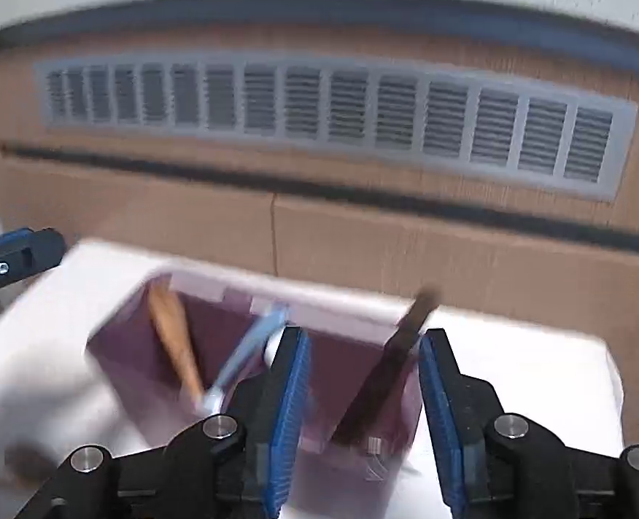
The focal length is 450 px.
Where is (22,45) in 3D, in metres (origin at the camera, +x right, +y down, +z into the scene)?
(-0.360, -0.240, 0.402)

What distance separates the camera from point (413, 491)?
0.267 m

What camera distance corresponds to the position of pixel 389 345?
243 millimetres

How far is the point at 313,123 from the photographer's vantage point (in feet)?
1.145

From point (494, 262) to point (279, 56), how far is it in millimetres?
248

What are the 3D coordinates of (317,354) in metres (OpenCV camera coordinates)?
(-0.002, 0.056, 0.261)

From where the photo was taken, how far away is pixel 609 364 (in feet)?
1.124

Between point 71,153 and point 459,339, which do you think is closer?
point 459,339

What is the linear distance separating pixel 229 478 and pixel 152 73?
0.387 m

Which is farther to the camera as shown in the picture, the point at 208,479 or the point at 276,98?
the point at 276,98

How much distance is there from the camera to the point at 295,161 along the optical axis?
37.2cm

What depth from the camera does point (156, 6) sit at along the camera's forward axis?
334 mm

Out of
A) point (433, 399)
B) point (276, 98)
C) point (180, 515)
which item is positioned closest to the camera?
point (180, 515)

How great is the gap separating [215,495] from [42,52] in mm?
519

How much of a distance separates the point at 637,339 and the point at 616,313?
0.046m

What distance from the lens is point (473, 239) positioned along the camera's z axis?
0.361m

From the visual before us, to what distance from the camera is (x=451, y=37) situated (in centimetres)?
28.0
